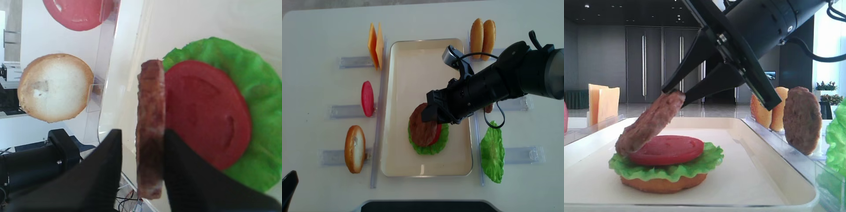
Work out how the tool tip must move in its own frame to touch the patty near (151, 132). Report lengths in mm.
I'd say 5mm to the right, 14mm up and 12mm back.

